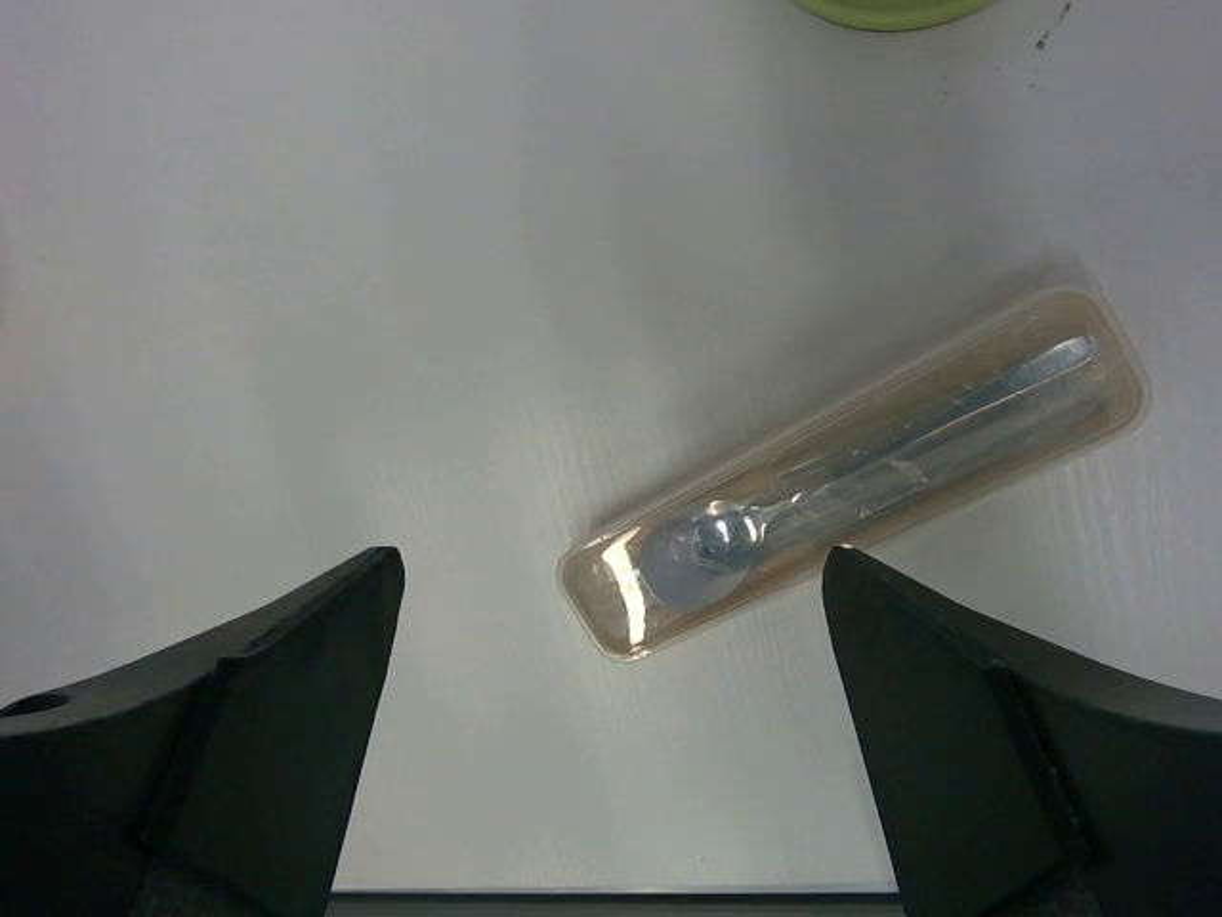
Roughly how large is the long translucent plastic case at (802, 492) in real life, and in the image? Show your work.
Actual size ≈ 20.5 cm
Opposite edges: (569, 604), (1126, 338)
Size in pixels = √((1126 − 569)² + (604 − 338)²) = 617 px
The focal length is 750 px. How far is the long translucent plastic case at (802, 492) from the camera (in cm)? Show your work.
Distance from the camera = focal length × actual size ÷ size in pixels = 750 × 20.5 ÷ 617 = 24.9 cm
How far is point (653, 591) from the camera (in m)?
0.28
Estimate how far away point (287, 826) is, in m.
0.10
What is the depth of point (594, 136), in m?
0.27
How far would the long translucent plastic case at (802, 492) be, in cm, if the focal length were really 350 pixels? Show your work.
Distance from the camera = focal length × actual size ÷ size in pixels = 350 × 20.5 ÷ 617 = 11.6 cm
